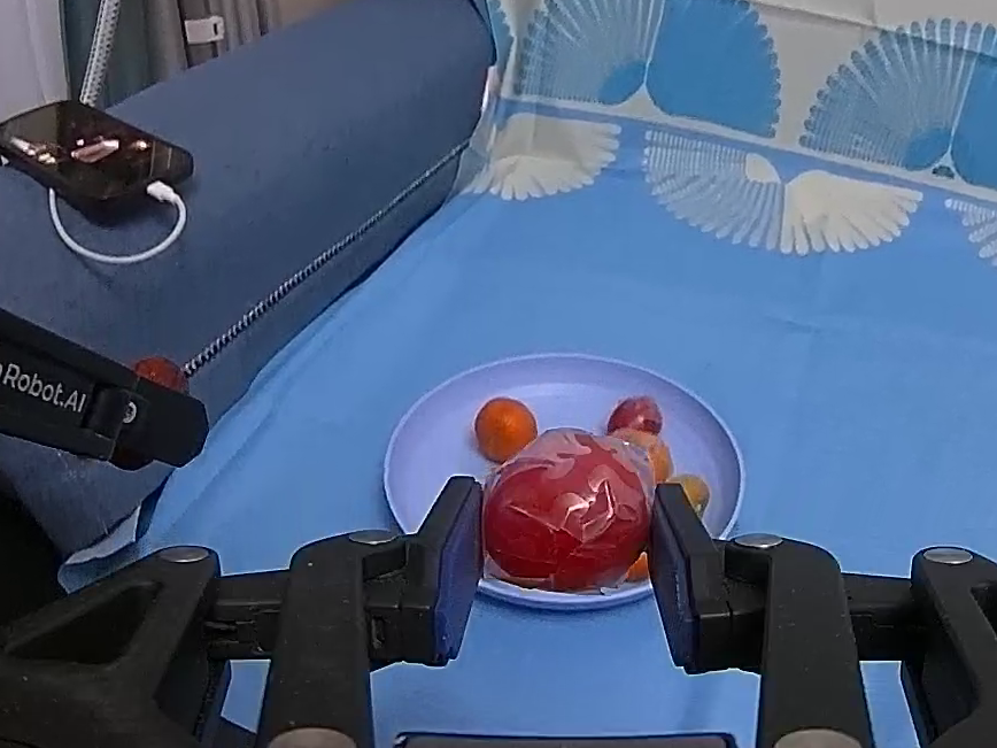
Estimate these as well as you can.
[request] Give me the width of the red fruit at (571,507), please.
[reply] The red fruit at (571,507): about 2.6 cm.
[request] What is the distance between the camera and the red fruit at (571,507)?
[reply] The camera is 12.8 cm from the red fruit at (571,507).
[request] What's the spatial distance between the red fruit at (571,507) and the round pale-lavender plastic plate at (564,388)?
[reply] I get 41.4 cm.
